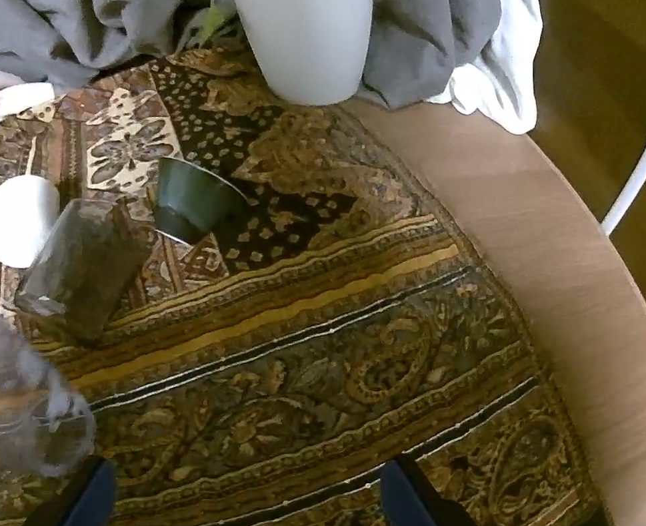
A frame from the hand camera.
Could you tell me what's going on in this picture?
A patterned cloth with paisley and floral designs lies over a wooden surface, with a dark green cup, clear containers and white items on it, and grey and white fabric bunched up at the back.
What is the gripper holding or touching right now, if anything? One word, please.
Nothing
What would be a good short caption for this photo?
Cups on a patterned tablecloth
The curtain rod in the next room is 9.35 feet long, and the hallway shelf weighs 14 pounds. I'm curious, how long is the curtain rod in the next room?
9.35 feet
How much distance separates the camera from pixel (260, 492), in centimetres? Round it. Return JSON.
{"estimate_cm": 21}
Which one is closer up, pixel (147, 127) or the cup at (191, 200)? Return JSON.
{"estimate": "cup at (191, 200)"}
